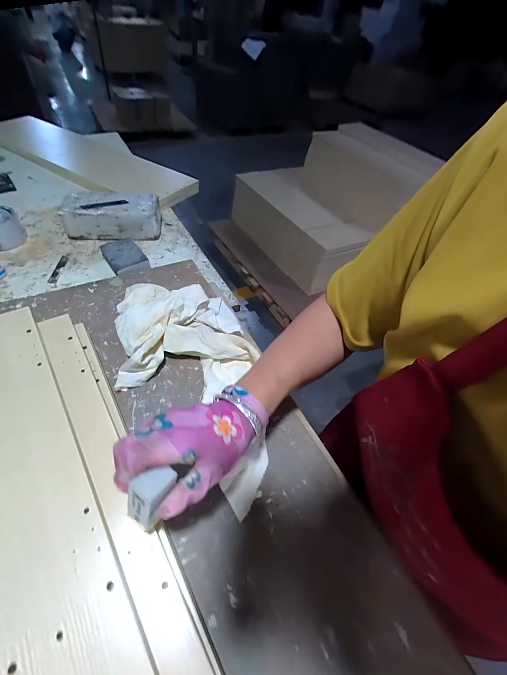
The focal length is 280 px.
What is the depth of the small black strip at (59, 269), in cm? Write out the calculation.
Edge pixels: (66, 255), (50, 284)
True size ≈ 6.9 cm
Size in pixels = sqrt((66 - 50)^2 + (284 - 255)^2) = 33 px
Depth = focal length * true size / size in pixels = 280 * 6.9 / 33 = 58.5 cm
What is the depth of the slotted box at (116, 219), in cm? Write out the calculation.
Edge pixels: (59, 216), (161, 216)
True size ≈ 23.4 cm
Size in pixels = 161 - 59 = 102 px
Depth = focal length * true size / size in pixels = 280 * 23.4 / 102 = 64.2 cm
